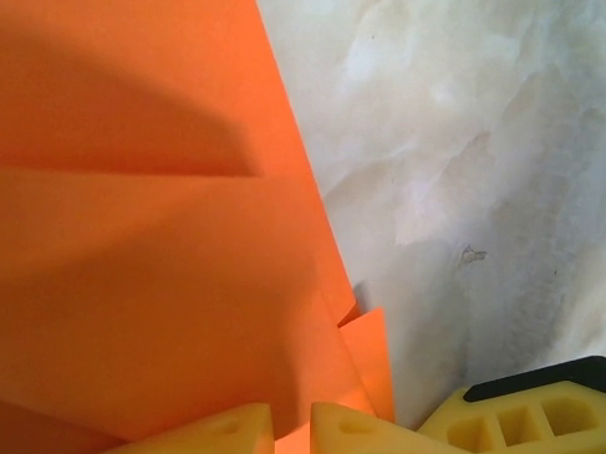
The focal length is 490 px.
Q1. depth of the spot at (604, 202) relative to the spot at (215, 342), how much more
A rough figure will do.
A1. Close to 10 cm.

Q2. Along the viewing direction, how far away is the spot at (65, 264)? A rough figure will do.
A2. The depth is 6 cm.

Q3. hey which is further back, the spot at (312, 261) or the spot at (378, 407)
A3. That's the spot at (378, 407).

Q4. please estimate depth for the spot at (377, 180)
A rough figure will do.
A4. Close to 10 cm.

Q5. Please report the distance between the lens and the spot at (177, 42). A rough figure will do.
A5. Roughly 6 cm.

